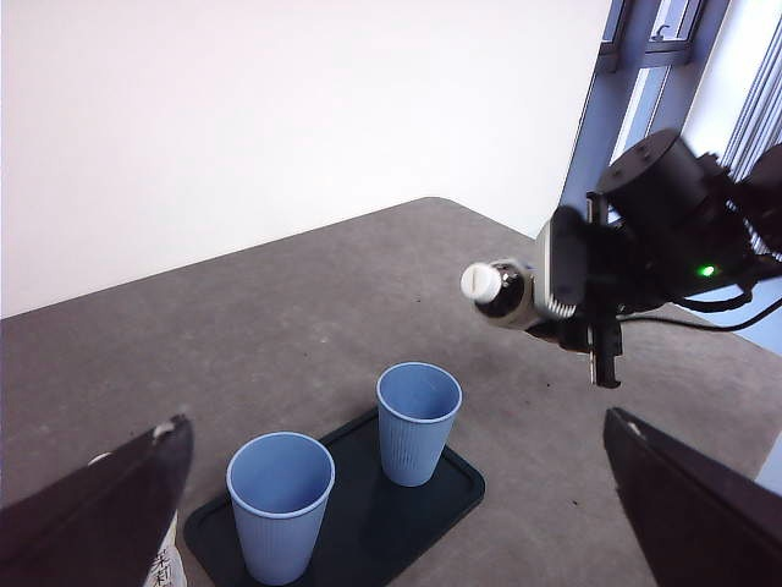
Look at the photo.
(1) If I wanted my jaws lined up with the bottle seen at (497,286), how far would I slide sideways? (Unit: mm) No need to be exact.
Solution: Close to 74 mm right.
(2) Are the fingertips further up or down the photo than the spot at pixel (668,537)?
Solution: The fingertips are further up in the photo.
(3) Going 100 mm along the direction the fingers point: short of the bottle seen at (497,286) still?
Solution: yes
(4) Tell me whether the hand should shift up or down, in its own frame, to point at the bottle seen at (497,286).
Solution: Move down.
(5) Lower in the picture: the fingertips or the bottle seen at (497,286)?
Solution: In the picture, the fingertips appear lower than the bottle seen at (497,286).
